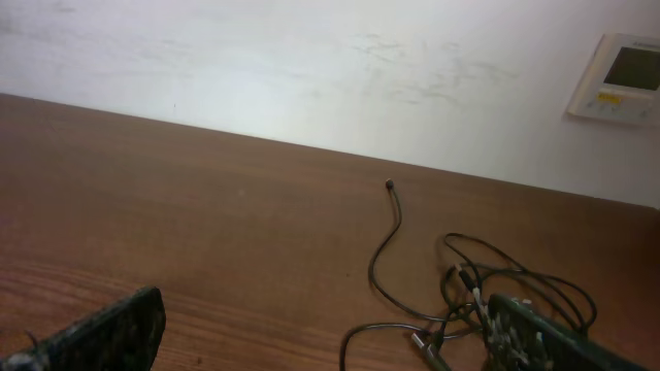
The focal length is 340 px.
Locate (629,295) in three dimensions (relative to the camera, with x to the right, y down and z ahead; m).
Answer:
(0.350, 0.129, 0.384)

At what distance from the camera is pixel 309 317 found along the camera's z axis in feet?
0.975

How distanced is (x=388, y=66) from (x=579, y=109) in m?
0.317

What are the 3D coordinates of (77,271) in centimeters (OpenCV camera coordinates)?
(-23.0, 8.0, 30.5)

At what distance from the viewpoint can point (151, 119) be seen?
0.643 m

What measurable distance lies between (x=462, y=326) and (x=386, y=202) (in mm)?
211

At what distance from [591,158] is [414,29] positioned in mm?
385

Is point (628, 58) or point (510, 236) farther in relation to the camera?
point (628, 58)

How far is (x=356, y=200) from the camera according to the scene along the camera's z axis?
0.483 meters

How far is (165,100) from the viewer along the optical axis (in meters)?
0.628

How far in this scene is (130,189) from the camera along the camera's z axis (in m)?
0.429

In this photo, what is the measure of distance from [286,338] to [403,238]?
0.662ft

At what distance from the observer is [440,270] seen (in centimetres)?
37.5

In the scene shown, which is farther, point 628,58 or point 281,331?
point 628,58

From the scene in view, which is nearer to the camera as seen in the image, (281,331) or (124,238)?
(281,331)

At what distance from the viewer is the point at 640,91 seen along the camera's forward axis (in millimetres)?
515

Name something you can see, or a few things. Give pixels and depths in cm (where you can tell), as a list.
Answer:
- white control panel (619, 76): 50.9 cm
- cables (372, 270)
- pale wall (310, 62): 56.6 cm

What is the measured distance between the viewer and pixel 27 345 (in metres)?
0.242
